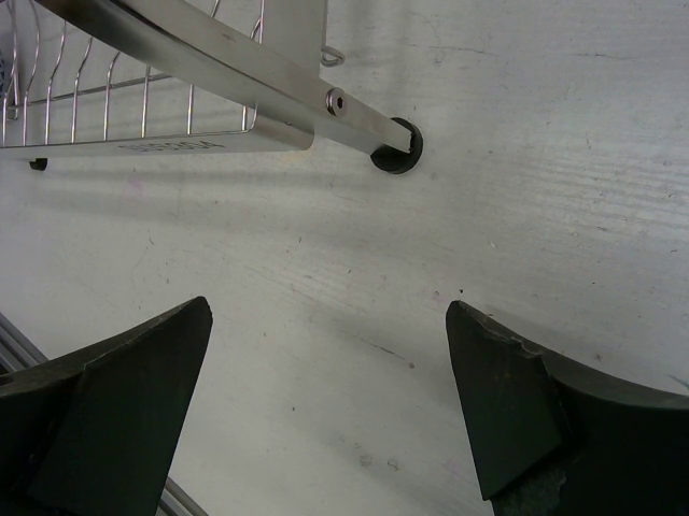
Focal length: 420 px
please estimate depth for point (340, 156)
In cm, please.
20.8

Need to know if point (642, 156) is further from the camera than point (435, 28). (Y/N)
N.

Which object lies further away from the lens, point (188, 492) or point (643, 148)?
point (188, 492)

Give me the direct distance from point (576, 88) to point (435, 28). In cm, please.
6.5

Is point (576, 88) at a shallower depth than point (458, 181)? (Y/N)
Y.

